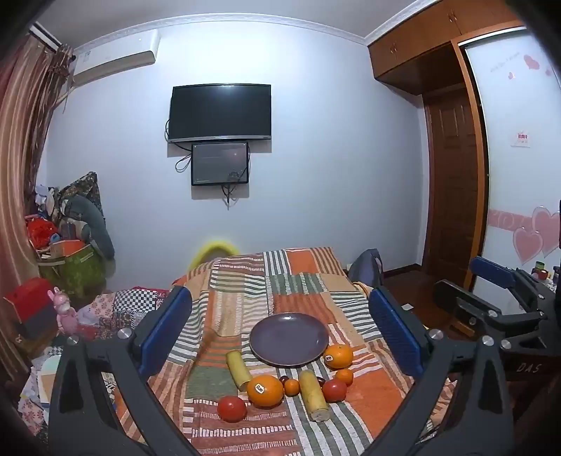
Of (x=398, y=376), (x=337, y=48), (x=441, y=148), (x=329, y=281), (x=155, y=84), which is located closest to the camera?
(x=398, y=376)

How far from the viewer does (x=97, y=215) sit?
1.136 m

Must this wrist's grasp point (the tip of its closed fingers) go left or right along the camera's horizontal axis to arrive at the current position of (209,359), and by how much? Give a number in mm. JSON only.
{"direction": "left", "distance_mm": 165}

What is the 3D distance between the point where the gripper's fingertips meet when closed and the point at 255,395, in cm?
30.0

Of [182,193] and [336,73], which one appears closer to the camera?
[182,193]

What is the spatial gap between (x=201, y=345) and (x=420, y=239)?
8.022 ft

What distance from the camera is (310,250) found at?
0.994m

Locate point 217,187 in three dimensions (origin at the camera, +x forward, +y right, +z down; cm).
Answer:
(147.2, -45.0, -27.5)

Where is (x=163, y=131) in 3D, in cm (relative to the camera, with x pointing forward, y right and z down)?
(128.6, -85.4, -68.8)

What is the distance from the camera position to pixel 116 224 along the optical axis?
50.86 inches

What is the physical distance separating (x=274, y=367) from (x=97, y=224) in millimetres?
1540

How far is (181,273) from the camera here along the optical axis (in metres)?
1.499

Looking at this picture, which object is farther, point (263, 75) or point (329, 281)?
point (263, 75)

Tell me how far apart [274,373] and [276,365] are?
0.026m

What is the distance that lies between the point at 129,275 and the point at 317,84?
2205 millimetres

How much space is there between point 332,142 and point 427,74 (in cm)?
123.3

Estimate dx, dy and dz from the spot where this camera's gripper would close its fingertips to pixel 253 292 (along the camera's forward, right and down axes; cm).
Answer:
(57.3, -9.3, 18.7)

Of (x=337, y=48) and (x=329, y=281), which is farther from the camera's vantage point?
(x=337, y=48)

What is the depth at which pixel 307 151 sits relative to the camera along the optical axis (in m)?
1.593

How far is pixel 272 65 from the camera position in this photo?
54.55 inches

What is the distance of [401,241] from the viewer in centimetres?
203.2

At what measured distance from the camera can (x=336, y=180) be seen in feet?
5.583

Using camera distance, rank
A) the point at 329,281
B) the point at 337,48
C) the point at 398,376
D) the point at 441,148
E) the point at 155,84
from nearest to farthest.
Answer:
the point at 398,376
the point at 329,281
the point at 155,84
the point at 337,48
the point at 441,148

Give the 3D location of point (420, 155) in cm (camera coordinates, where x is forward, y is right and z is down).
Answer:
(193.0, 155.0, -78.7)

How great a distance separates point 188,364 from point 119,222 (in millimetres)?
1433

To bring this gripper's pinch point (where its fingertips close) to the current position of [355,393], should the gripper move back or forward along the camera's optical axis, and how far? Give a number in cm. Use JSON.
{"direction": "forward", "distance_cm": 16.4}

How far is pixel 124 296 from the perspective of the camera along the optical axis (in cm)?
78.4
